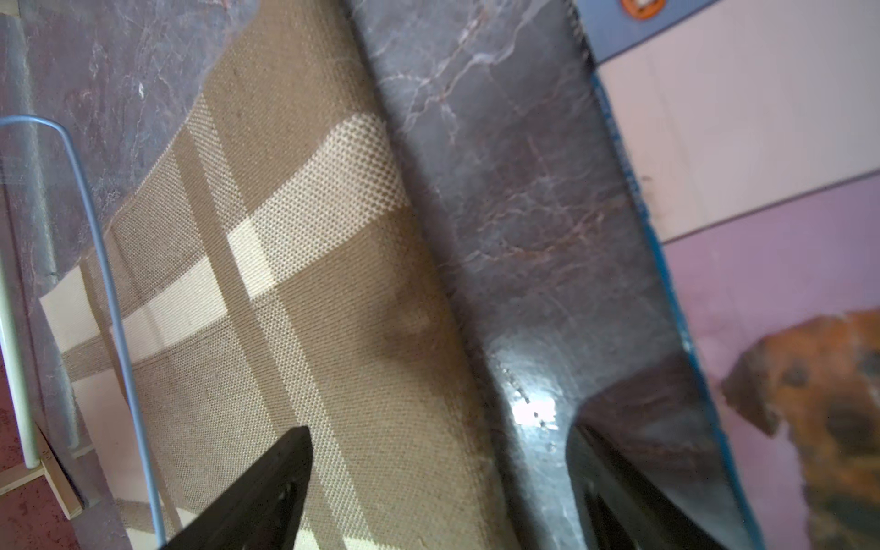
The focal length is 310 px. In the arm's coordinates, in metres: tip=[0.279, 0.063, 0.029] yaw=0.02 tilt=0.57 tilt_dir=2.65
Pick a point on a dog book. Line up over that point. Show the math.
Dog book: at (762, 239)
Going straight down, the gripper lands at: (452, 424)
Gap right in the image ≈ 0.068 m
Gap up in the image ≈ 0.063 m
Image right, in the arm's axes = (cos(yaw), sin(yaw)) = (cos(0.02), sin(0.02)) = (1.000, 0.020)
Image up, in the arm's axes = (-sin(yaw), cos(yaw)) = (-0.020, 1.000)
Move = gap right × image right + gap up × image up = 0.068 × (1.000, 0.020) + 0.063 × (-0.020, 1.000) = (0.067, 0.064) m
New position = tip + move = (0.279, 0.063) + (0.067, 0.064) = (0.346, 0.127) m
Distance to move = √(0.067² + 0.064²) = 0.093 m
Lined up already (within 0.02 m)? 0.093 ≥ 0.02, so no
